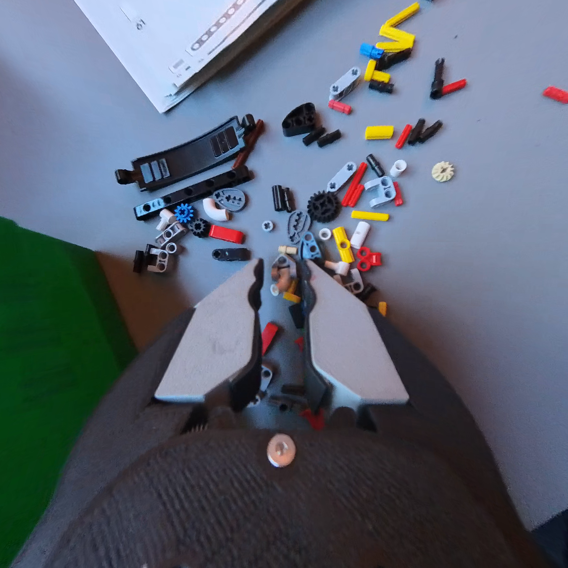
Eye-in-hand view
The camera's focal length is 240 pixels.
Query: I want to know how far the curved black panel seen at (187,153) is from the camera. (Unit: centimeters)
Result: The depth is 17.2 cm.
Query: Based on this photo, what's the distance between the spot at (411,213) and the curved black panel seen at (187,153) in centimeters?
Result: roughly 16.2 cm
Query: Give the depth of the spot at (17,367) relative to the camera. (Unit: centimeters)
Result: Its depth is about 9.8 cm.
